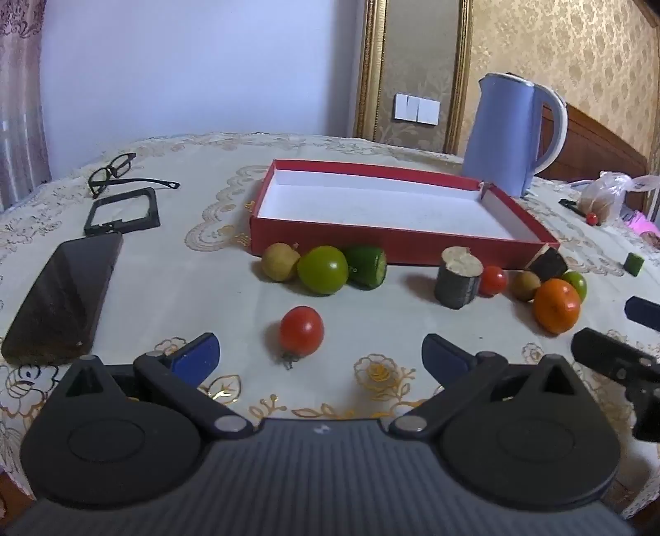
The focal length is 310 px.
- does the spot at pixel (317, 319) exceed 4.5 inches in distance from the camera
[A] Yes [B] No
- A
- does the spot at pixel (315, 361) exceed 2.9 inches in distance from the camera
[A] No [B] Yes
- B
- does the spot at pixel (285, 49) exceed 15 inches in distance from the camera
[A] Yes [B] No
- A
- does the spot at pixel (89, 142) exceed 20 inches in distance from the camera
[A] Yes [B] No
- A
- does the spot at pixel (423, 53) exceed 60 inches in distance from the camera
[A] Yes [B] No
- B
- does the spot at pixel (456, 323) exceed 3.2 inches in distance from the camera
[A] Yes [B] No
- A
